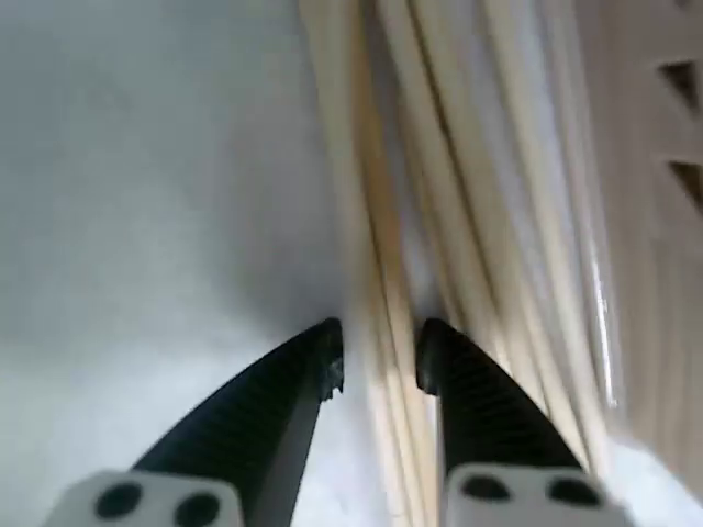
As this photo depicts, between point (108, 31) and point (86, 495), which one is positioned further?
point (108, 31)

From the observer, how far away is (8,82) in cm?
10.9

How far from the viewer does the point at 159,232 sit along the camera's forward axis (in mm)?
122

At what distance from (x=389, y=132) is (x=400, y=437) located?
8.2 cm

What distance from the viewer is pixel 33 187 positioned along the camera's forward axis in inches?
4.57

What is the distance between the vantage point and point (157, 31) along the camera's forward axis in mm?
109

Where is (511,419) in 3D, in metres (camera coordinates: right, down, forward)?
(0.028, 0.030, 0.095)

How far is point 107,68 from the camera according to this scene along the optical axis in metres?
0.111

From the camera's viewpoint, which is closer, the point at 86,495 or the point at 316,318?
the point at 86,495

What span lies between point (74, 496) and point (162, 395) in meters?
0.061

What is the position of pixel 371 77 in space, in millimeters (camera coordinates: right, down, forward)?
(2, -45, 119)

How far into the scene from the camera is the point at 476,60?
0.123 metres

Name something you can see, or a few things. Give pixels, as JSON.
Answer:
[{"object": "basket wall", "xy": [671, 165]}]

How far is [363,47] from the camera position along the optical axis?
0.385ft

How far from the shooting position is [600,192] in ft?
0.450

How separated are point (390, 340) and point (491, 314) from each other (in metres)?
0.029

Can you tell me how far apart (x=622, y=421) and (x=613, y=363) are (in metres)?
0.020
